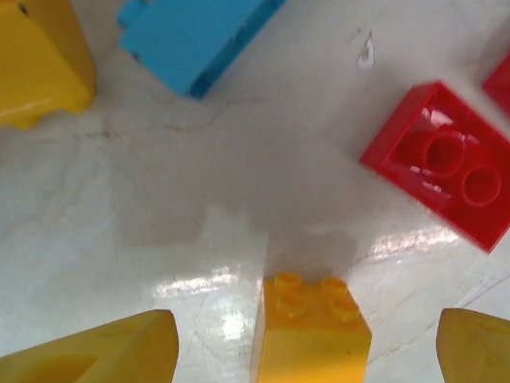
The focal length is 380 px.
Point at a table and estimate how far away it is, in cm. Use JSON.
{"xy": [144, 175], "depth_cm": 12.6}
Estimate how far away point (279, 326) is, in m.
0.108
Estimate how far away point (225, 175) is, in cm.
12.9
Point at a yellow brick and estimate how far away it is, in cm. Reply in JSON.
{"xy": [311, 365], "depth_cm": 11.0}
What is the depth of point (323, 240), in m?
0.137
